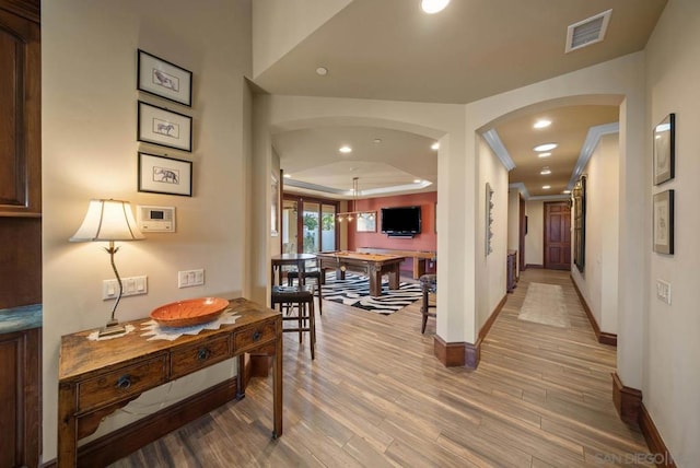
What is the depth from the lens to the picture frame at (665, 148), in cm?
143.8
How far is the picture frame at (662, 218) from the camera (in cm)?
145.6
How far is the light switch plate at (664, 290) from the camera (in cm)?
148.4
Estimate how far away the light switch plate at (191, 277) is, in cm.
187.8
